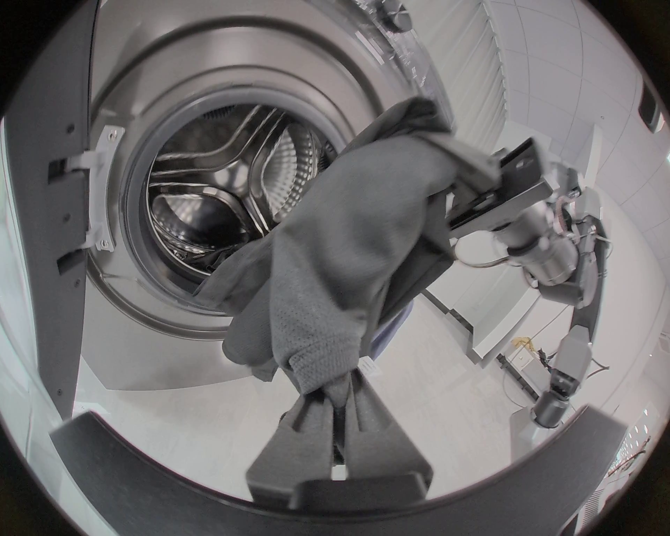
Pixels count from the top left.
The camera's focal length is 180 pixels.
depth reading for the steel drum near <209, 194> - 0.382 m
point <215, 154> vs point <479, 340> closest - point <215, 154>
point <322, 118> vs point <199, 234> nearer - point <322, 118>
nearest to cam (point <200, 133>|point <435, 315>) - point <200, 133>
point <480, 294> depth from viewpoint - 1.961 m
